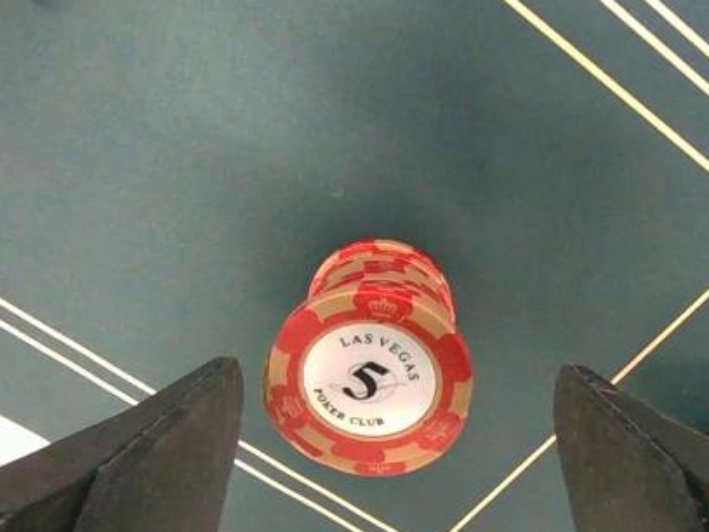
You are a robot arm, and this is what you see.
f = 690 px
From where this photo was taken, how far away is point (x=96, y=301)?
20.4 centimetres
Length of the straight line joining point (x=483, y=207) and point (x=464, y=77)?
3.3 centimetres
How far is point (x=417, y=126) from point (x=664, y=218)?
6.8 centimetres
